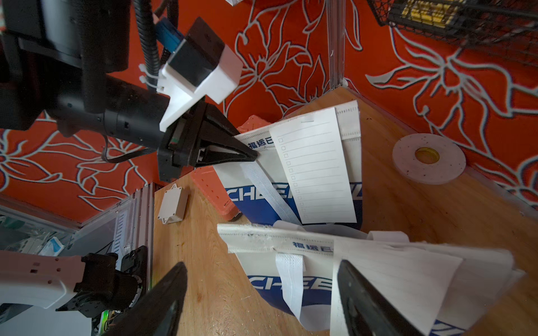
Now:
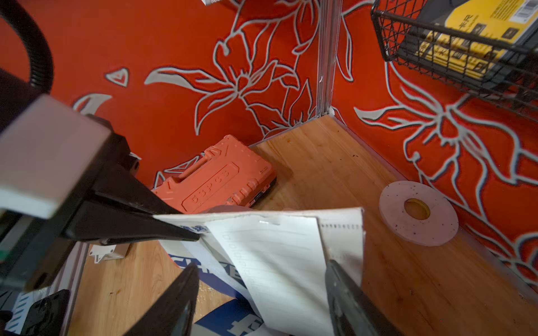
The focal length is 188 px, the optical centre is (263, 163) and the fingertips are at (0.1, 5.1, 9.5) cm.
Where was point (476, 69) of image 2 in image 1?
[442, 20]
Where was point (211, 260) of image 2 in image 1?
[262, 178]
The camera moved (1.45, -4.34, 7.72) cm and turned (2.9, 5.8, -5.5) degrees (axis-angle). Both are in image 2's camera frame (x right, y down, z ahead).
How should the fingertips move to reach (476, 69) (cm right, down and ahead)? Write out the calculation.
Same point in image 1: (442, 20)
Lens distortion: small
With the camera's turn undone = (442, 20) rotated by (-2.9, -5.8, 5.5) degrees = (415, 60)
Disparity in x = 415 - 476 = -61 px
Pixels from centre = 415 - 263 = 152 px
Depth = (focal length * move right - pixels from centre * move ahead) / disparity = (188 * 1.45 - 152 * 7.72) / (-61) = (272.6 - 1173.44) / (-61) = -900.84 / (-61) = 14.8 cm
Right of the camera ~ 16.8 cm
Down from the camera ~ -6.9 cm
From the fingertips = (right, down, depth) - fingertips = (16.8, -6.9, 14.8) - (0.1, 5.1, 9.5) = (16.7, -12.0, 5.3) cm
If I closed now, would that point be between the fingertips? no
